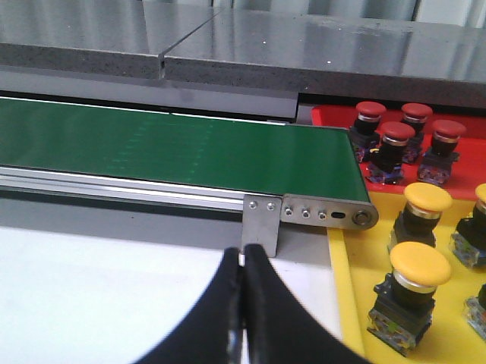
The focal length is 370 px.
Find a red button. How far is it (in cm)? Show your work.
Pixel: (372, 109)
Endpoints: (356, 109), (386, 109)
Size in pixels = 386 - 356 = 30 px
Physical size ~ 3.7 cm
Distance = focal length * physical size / size in pixels = 370 * 3.7 / 30 = 45.6 cm
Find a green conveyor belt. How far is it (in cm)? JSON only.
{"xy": [228, 155], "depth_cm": 37.8}
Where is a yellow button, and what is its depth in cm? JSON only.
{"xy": [415, 259], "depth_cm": 25.1}
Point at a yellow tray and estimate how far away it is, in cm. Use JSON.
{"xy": [361, 265], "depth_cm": 34.7}
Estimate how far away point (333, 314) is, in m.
0.304
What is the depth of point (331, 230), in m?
0.342
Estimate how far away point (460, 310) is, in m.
0.310
